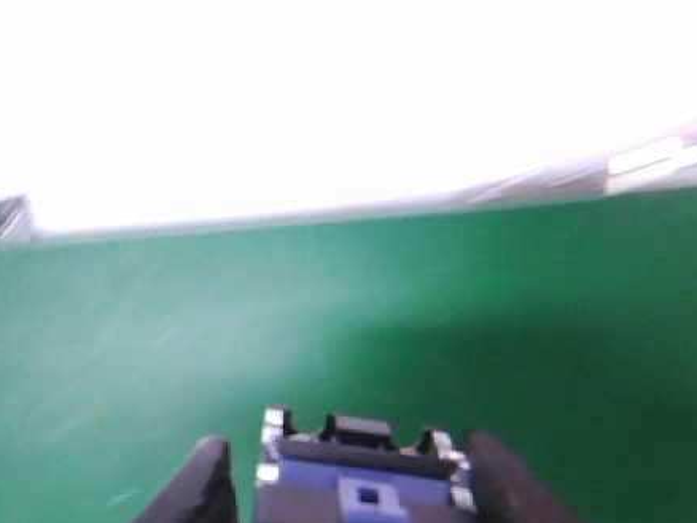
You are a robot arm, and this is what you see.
[request] How far off is the surface at <438, 519> from whoever took this picture?
[reply] Its depth is about 9.7 cm.
[request] does the surface at <360, 251> exceed 10 cm in distance from the camera
Reply YES or NO.
[reply] YES
[request] For this image, is the camera closer to the surface at <589, 43> or not, when compared with the surface at <498, 476>? Reply YES or NO.
[reply] NO
[request] Give the depth of the surface at <462, 135> relative to the camera.
[reply] Its depth is about 25.9 cm.
